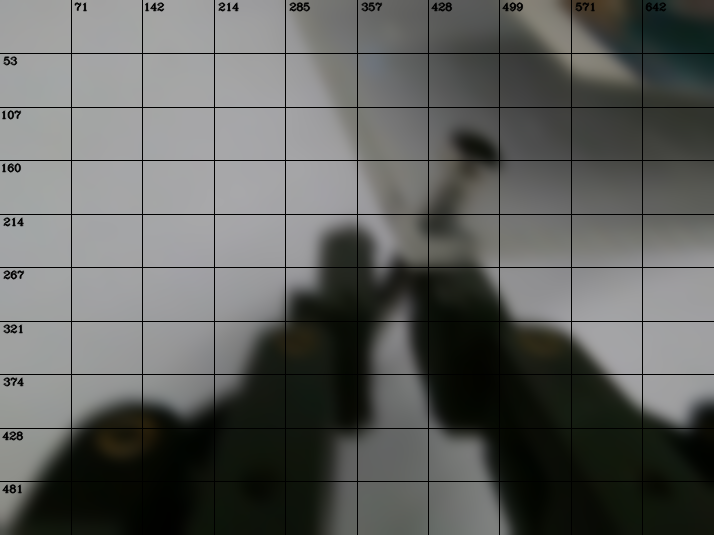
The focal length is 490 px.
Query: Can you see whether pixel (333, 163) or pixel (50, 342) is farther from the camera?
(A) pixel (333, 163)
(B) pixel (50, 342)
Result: (A) pixel (333, 163)
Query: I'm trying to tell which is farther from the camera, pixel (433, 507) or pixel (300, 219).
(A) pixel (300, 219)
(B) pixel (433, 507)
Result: (A) pixel (300, 219)
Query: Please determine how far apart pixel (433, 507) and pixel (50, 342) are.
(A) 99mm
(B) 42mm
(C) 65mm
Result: (A) 99mm
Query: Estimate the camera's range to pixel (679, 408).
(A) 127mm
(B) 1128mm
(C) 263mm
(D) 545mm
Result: (A) 127mm
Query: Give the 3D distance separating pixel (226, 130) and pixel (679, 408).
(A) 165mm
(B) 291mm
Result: (A) 165mm
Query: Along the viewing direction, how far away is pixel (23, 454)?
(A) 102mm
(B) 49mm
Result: (A) 102mm
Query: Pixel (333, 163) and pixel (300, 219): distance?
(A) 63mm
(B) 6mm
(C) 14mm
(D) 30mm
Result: (D) 30mm
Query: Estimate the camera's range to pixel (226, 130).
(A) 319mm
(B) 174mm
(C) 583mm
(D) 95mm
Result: (B) 174mm
